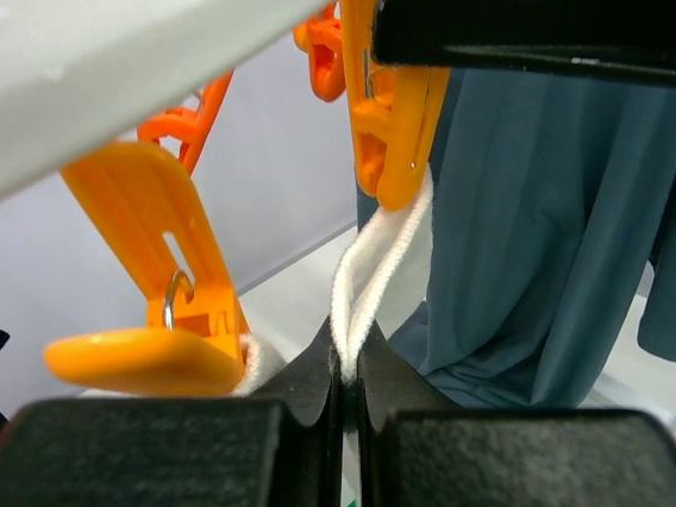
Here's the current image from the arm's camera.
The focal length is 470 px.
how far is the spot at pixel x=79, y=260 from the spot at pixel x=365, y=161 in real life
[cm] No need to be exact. Roughly 59 cm.
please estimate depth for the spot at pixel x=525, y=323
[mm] Roughly 491 mm.
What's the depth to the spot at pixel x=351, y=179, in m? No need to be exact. Roughly 0.90 m.
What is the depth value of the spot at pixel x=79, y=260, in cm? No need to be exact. Roughly 61 cm.
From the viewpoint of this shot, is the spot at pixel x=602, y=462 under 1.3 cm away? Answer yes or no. No.
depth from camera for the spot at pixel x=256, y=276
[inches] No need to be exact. Roughly 33 in.
